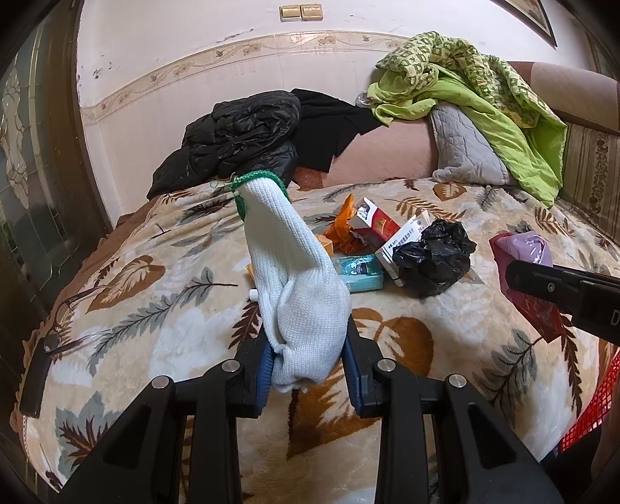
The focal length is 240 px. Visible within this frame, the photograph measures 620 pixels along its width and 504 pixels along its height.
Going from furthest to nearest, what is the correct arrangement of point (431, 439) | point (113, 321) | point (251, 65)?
point (251, 65)
point (113, 321)
point (431, 439)

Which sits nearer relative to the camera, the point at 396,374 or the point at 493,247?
the point at 396,374

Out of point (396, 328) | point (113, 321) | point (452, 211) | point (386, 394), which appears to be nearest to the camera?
point (386, 394)

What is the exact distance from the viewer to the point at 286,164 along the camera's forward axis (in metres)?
0.602

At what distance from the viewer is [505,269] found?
11.7 centimetres

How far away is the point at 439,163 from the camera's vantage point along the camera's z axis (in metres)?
0.636

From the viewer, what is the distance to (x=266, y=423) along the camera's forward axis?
0.146 meters

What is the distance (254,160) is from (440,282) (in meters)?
0.540

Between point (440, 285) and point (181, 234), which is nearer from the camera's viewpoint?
point (440, 285)

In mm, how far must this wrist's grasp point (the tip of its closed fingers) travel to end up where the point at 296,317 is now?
46

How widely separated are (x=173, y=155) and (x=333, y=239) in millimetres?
687

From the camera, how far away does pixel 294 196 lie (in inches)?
23.05

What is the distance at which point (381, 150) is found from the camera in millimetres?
650

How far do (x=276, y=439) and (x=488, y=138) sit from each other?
87.5 centimetres

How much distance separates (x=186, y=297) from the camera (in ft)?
0.871

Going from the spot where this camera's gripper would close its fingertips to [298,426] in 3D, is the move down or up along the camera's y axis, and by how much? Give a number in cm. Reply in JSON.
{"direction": "down", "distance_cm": 8.9}

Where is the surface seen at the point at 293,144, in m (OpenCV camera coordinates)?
(-0.043, -0.328, 0.629)

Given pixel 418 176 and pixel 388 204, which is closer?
pixel 388 204

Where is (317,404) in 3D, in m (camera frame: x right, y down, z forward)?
(0.007, 0.112, 0.158)

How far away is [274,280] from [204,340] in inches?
6.72

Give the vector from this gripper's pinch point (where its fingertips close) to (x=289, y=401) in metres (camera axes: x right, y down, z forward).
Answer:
(-0.015, 0.077, 0.032)

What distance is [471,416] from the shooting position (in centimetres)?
4.6

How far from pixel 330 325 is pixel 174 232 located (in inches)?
18.86

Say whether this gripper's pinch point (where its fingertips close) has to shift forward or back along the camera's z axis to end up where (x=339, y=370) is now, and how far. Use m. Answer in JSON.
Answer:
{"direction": "forward", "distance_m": 0.053}

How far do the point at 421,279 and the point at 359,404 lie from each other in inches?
7.78

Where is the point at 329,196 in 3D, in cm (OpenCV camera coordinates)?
(4.9, -14.8, 56.1)

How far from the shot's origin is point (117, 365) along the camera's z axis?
0.184 m
